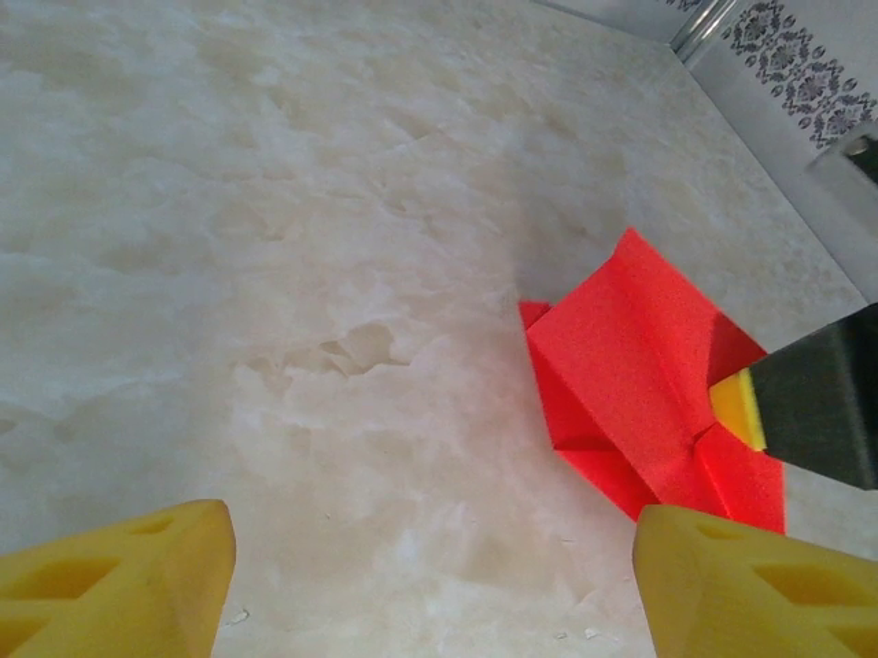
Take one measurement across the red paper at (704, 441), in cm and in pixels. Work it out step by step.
Physical span ≈ 12.9 cm
Opposite edges: (557, 305), (784, 516)
Span in pixels = √((784 − 557)² + (516 − 305)²) = 310 px
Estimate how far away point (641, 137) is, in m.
0.547
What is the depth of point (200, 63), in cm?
32.9
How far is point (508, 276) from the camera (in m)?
0.347
